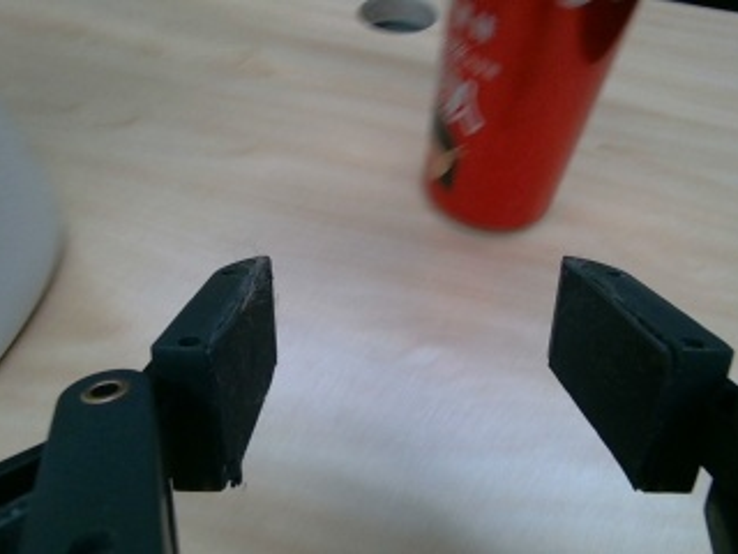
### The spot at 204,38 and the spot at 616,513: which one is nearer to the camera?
the spot at 616,513

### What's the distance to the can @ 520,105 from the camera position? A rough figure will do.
7 inches

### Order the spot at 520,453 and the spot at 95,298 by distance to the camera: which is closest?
the spot at 520,453

